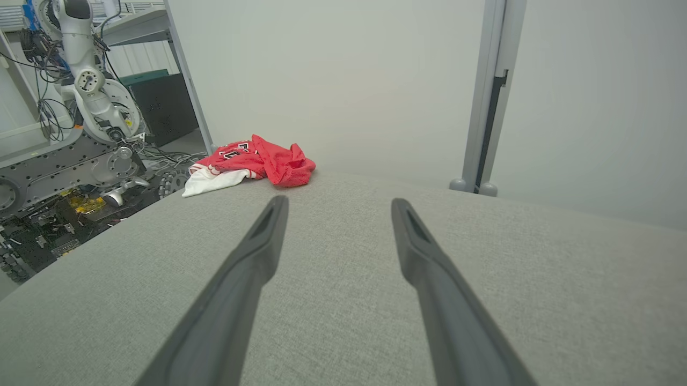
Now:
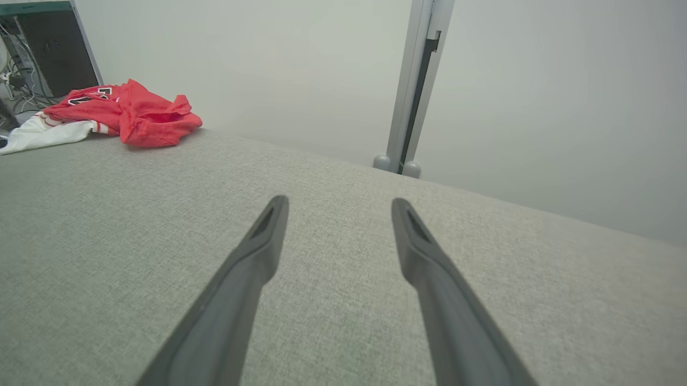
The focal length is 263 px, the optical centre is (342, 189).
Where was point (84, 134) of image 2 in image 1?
[240, 180]
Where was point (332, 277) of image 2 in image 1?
[468, 272]
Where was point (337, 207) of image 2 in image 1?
[452, 224]
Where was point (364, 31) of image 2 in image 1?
[436, 77]
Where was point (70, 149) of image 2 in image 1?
[234, 191]
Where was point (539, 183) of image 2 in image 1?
[620, 195]
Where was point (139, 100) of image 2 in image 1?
[273, 151]
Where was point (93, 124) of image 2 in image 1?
[247, 172]
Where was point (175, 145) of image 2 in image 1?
[307, 183]
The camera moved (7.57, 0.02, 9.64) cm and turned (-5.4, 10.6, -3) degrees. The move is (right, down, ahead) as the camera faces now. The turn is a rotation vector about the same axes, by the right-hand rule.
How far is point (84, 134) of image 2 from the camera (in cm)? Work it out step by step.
In image 1: (240, 180)
Lens distortion: too large to triangulate
Estimated depth: about 33.8 cm
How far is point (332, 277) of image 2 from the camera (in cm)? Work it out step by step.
In image 1: (468, 272)
Lens distortion: small
Without the rotation = (468, 272) rotated by (5.4, -10.6, 3) degrees = (407, 246)
Shift in x = 407 - 332 = 75 px
Pixels from centre = 407 - 342 = 65 px
Depth = (focal length * move right - pixels from centre * move ahead) / shift = (263 * 7.57 - 65 * 9.64) / 75 = (1990.91 - 626.6) / 75 = 1364.31 / 75 = 18.2 cm
